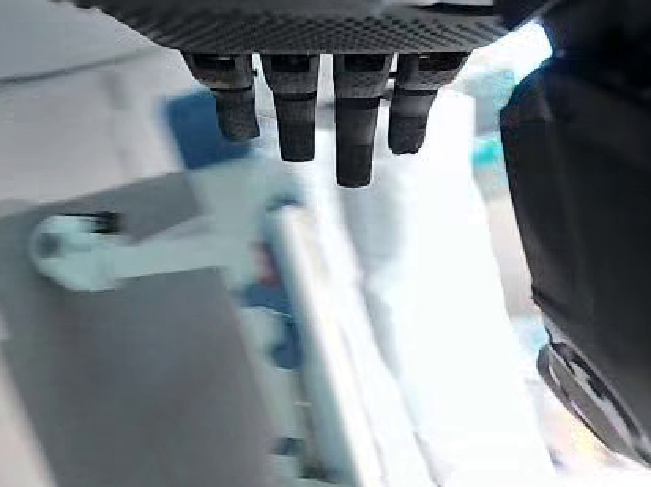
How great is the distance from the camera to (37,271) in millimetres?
746

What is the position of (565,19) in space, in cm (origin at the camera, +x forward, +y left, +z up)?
(5.3, -2.8, 2.6)

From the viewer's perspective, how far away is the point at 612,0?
0.049m

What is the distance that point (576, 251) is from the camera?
0.207 feet

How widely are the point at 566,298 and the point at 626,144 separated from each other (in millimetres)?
28

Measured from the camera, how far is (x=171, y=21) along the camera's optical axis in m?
0.064

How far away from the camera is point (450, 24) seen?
0.208ft

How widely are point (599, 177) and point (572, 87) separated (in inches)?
0.42

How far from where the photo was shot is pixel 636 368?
65 millimetres

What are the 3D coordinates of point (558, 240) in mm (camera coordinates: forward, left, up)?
(65, -32, 0)

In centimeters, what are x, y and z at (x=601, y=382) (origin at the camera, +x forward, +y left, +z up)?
(7.2, -4.2, -2.1)

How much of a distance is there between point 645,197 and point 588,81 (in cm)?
1.4

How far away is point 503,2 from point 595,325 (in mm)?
45

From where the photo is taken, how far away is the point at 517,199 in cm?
7.1

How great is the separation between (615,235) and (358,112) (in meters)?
0.101

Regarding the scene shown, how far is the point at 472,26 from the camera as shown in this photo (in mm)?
63

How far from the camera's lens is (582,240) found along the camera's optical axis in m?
0.061
